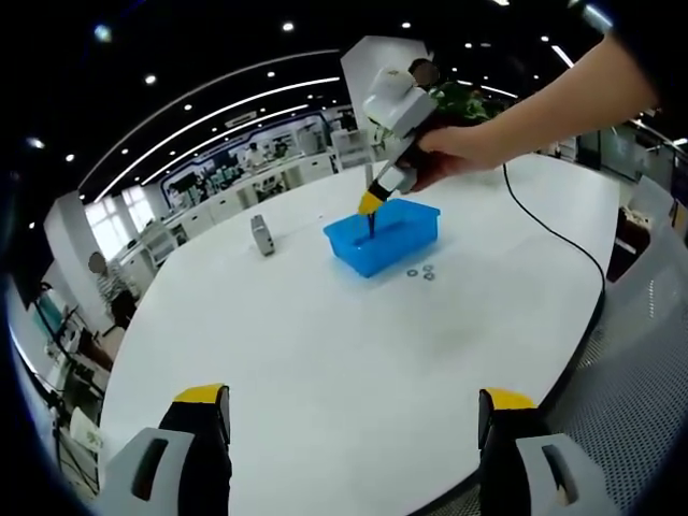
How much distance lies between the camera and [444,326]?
0.751ft

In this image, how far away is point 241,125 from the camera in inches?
153.24

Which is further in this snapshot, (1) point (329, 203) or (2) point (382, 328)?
(1) point (329, 203)

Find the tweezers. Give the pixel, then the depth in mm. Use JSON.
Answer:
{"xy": [371, 224], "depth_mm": 318}

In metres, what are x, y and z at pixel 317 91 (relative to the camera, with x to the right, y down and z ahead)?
(-0.915, -4.426, 3.944)

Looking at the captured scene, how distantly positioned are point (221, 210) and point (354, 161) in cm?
171.5

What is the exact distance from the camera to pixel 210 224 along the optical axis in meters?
2.17

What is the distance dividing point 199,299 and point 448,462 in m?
0.50

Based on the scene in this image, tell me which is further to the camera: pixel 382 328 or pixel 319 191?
pixel 319 191

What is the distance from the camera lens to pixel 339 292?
314mm

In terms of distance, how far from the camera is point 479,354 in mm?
190

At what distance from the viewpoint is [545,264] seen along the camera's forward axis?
25.3 cm

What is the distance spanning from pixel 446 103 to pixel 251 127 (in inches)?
212.77

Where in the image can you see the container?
[404,231]

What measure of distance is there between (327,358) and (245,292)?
0.743 feet

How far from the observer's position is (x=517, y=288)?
0.781ft

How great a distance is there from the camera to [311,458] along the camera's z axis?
0.15m

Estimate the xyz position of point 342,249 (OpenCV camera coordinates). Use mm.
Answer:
(-21, -44, 337)

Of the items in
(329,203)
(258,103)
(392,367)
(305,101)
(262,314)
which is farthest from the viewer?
(305,101)
